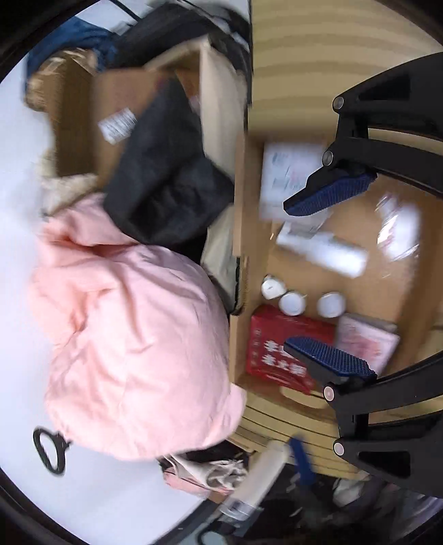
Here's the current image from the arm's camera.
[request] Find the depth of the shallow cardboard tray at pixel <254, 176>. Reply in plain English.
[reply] It's roughly 7.0 inches from the lens.
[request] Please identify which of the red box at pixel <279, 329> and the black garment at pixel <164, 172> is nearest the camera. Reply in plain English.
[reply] The black garment is closer to the camera.
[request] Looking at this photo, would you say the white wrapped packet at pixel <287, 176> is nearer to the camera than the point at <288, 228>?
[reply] yes
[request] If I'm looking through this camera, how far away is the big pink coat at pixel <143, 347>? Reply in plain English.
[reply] Somewhere near 8.0 inches.
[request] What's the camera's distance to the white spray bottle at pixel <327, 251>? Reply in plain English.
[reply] The depth is 7.4 inches.
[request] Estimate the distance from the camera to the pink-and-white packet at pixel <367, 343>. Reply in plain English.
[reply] It's roughly 7.6 inches from the lens.
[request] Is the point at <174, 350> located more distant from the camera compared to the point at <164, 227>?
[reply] no
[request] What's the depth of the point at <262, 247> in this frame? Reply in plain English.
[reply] Depth: 9.0 inches.
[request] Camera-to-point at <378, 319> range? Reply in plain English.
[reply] The camera is 7.7 inches from the point at <378, 319>.
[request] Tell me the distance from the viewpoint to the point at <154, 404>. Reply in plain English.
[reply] I'd say 8.3 inches.
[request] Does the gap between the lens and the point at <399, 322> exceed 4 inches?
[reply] yes
